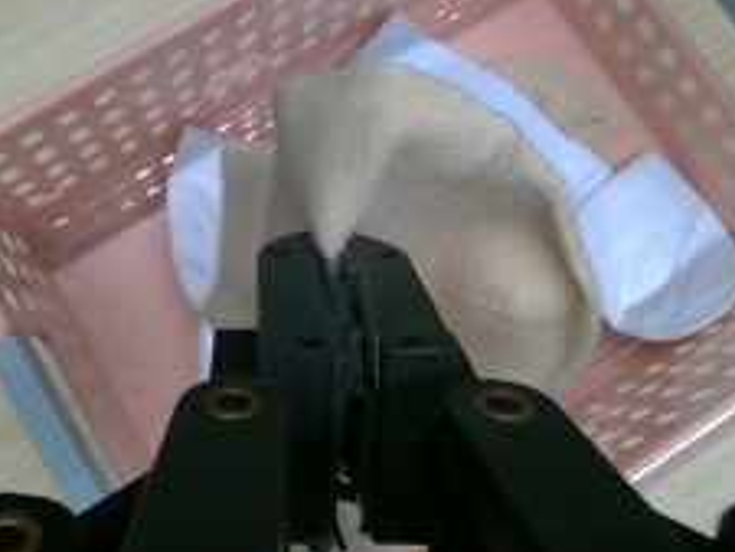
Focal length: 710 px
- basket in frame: yes
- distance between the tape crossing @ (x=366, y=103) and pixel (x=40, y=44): not found
